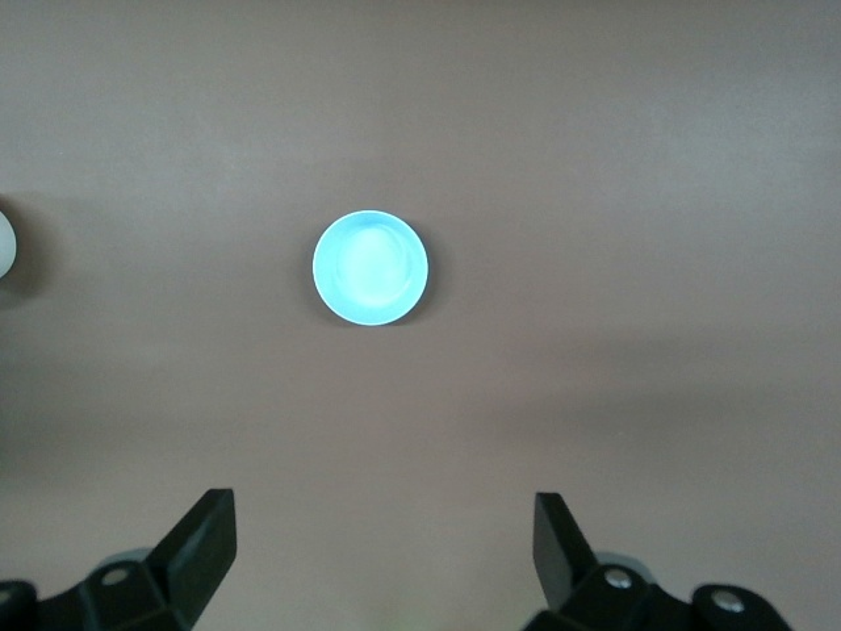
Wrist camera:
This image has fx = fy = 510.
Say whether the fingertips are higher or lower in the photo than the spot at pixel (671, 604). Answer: higher
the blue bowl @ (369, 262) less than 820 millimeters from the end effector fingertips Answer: yes
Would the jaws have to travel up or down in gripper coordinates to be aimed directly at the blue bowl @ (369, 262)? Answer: up
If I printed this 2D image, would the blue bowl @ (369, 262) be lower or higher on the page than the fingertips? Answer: higher
